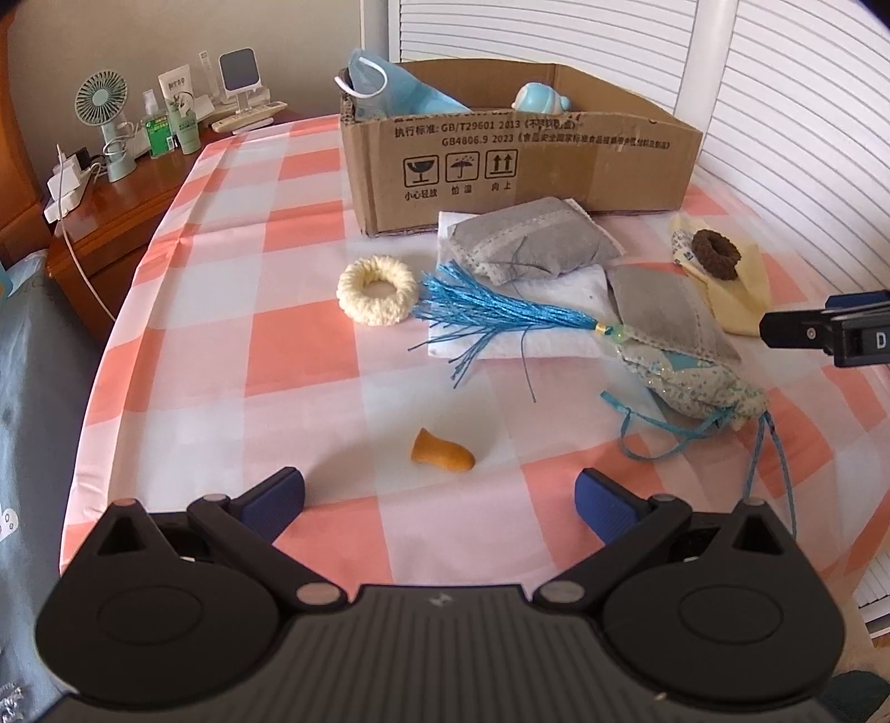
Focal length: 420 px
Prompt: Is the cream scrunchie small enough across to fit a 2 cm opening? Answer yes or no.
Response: No.

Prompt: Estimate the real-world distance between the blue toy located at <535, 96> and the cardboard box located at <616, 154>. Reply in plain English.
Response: The vector from the blue toy located at <535, 96> to the cardboard box located at <616, 154> has a length of 15.2 cm.

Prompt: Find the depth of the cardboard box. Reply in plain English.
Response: The cardboard box has a depth from the camera of 23.1 cm.

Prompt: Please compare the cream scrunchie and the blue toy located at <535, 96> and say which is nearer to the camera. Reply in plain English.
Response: Weighing the cream scrunchie against the blue toy located at <535, 96> for camera distance, the nearer is the cream scrunchie.

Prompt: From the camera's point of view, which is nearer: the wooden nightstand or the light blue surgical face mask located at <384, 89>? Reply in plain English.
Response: For the wooden nightstand versus the light blue surgical face mask located at <384, 89>, closer to the camera is the light blue surgical face mask.

